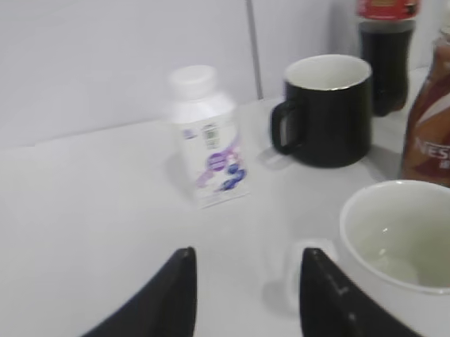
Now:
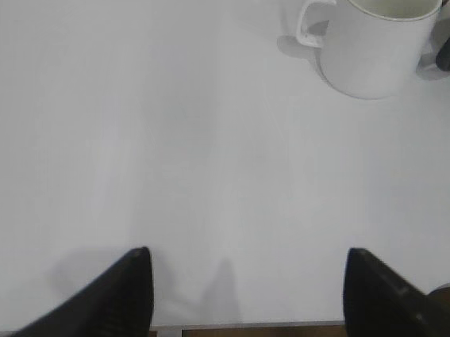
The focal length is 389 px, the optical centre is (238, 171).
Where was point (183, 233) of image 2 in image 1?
out of view
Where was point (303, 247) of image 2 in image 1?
out of view
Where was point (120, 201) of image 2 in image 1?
out of view
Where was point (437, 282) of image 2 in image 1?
out of view
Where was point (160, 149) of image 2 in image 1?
out of view
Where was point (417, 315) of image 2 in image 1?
on the gripper
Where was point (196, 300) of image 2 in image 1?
out of view
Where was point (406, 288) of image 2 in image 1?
on the gripper
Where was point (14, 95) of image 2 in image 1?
out of view
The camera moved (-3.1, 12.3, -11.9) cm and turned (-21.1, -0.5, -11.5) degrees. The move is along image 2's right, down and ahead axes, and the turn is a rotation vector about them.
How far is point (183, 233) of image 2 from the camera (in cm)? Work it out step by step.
In image 1: out of view, so can't triangulate
Depth: about 29.7 cm
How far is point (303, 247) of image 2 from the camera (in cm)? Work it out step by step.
In image 1: out of view, so can't triangulate
Depth: about 29.1 cm
